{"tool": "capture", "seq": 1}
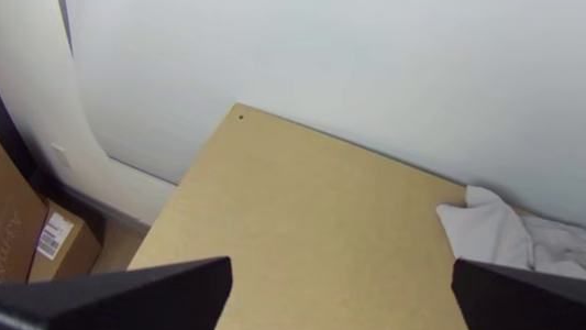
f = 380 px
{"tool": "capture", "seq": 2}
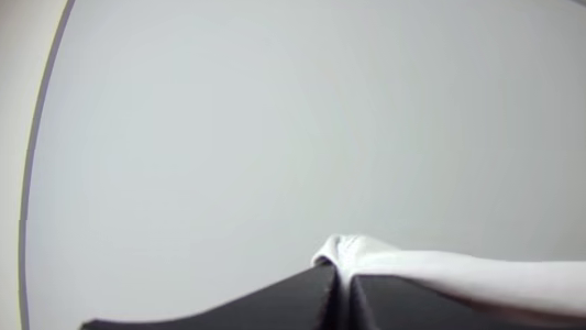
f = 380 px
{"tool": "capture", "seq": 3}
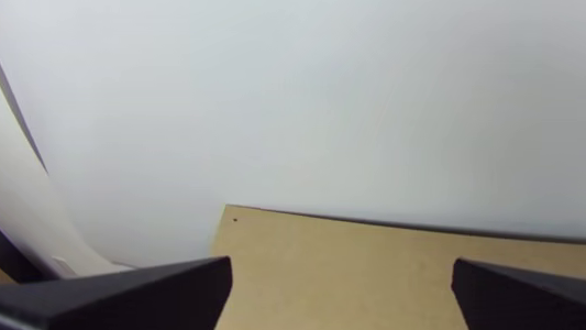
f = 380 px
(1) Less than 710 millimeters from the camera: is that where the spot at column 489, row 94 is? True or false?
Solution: True.
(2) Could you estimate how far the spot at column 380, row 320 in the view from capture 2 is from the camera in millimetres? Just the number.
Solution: 55
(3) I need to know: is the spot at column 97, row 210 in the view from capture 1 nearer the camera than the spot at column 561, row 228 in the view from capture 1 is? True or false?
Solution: False.
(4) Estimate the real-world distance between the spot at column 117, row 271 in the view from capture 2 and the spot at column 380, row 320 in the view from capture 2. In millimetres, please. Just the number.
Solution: 729
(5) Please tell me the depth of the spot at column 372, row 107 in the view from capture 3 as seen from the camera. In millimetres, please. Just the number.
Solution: 424
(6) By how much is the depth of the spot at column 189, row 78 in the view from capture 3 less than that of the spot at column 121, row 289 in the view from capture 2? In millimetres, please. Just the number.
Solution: 226
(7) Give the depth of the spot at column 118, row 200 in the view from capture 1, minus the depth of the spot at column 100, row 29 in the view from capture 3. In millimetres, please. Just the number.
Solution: 823
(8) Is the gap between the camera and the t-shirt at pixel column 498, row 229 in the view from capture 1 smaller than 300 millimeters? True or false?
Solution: False.
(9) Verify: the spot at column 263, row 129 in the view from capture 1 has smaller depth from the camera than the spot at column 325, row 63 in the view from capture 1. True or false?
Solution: False.
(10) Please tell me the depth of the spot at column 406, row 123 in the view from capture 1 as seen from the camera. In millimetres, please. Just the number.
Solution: 538
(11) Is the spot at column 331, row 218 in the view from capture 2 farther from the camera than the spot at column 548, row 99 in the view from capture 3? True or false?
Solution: True.
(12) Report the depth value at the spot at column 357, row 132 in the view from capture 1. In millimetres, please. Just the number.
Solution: 585
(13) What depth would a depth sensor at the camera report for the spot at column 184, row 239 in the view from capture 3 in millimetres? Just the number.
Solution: 727
